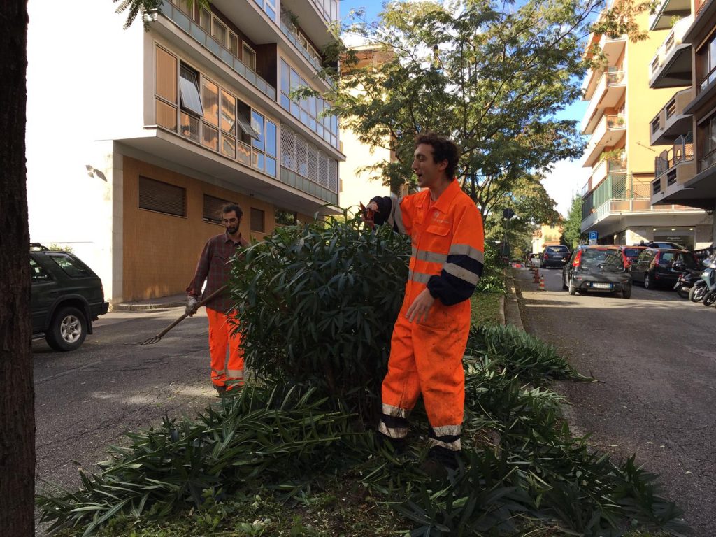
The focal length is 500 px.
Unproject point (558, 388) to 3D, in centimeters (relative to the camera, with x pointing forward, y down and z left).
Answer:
(507, 121, -202)

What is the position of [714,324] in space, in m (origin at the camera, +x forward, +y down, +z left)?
(9.80, 1.10, -6.95)

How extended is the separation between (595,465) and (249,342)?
83.8 inches

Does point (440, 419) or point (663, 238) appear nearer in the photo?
point (440, 419)

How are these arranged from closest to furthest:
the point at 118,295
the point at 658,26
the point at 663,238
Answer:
1. the point at 118,295
2. the point at 658,26
3. the point at 663,238

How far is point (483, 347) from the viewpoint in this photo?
528 centimetres

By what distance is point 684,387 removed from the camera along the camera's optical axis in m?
5.35

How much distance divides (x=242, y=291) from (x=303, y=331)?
562 millimetres

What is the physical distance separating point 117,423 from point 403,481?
8.66ft

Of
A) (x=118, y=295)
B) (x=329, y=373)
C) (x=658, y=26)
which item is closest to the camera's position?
(x=329, y=373)

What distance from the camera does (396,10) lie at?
11.8 m

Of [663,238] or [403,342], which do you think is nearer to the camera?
[403,342]

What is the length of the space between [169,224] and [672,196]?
22155mm

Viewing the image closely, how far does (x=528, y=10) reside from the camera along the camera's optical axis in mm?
11094

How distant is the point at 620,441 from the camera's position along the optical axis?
3.78m

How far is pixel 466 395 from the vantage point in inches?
146

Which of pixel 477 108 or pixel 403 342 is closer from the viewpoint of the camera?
pixel 403 342

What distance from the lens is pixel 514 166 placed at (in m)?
12.2

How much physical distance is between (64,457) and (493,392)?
300 centimetres

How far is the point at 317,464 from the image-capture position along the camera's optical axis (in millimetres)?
2654

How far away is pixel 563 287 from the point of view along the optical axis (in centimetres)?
1867

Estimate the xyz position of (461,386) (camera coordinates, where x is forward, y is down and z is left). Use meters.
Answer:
(2.72, 0.64, -0.56)

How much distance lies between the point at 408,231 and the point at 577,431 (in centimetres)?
225
